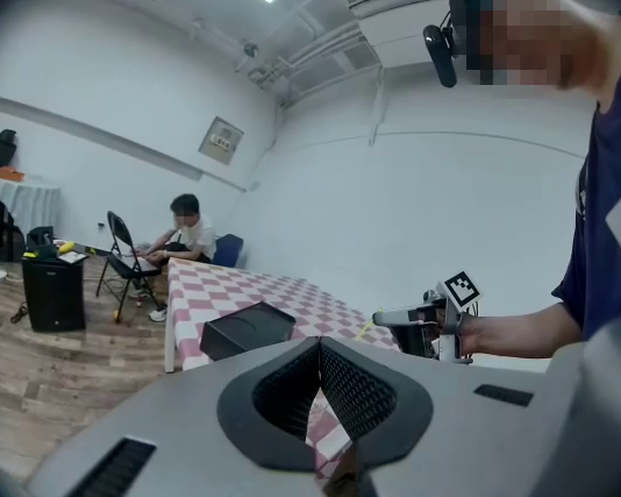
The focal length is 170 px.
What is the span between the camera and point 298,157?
6.264 feet

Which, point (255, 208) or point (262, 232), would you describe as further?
point (255, 208)

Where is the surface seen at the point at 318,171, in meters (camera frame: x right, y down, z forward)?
(0.070, -0.755, 1.638)

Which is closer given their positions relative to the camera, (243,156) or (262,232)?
(262,232)

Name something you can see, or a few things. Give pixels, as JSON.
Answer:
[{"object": "person", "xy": [183, 233]}]

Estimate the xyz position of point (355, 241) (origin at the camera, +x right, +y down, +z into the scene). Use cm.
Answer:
(32.1, -5.0, 123.2)

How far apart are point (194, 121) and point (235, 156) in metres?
0.72

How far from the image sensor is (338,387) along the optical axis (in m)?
0.08

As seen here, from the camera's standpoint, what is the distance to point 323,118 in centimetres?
178.4

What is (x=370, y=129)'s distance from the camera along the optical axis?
4.177 feet

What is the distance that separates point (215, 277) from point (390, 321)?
796 millimetres

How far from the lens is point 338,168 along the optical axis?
4.822 feet

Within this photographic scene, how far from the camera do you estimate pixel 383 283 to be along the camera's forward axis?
1041 millimetres

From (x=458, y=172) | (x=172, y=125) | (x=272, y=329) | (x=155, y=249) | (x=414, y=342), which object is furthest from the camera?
(x=172, y=125)

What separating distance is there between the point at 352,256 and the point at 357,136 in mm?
1100

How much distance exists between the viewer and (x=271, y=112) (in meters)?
2.31

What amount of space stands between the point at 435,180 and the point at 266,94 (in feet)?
8.92

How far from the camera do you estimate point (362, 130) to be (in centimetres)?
138.1
